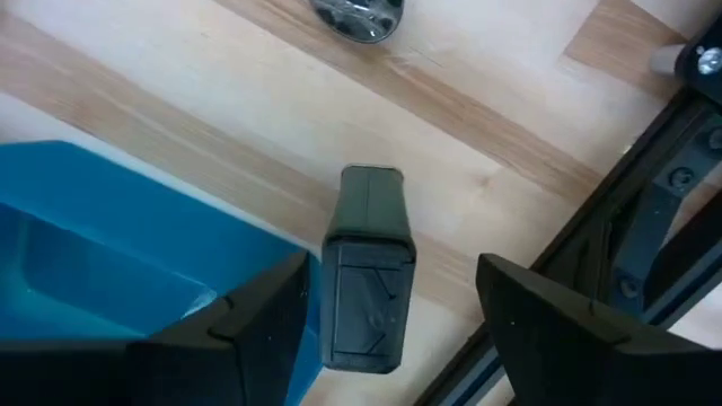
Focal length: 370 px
**Question:** Check the wrist cam and decide if the hand goes up or down to aim at the black spoon.
**Answer:** Up in the wrist-cam view.

**Question:** how far is the black spoon off the gripper centerline, left or right, in mm?
**Answer:** Maybe 9mm left.

**Question:** how far do the fingers have to go forward to get to the black spoon
(Unit: mm)
**Answer:** 69mm along the approach axis.

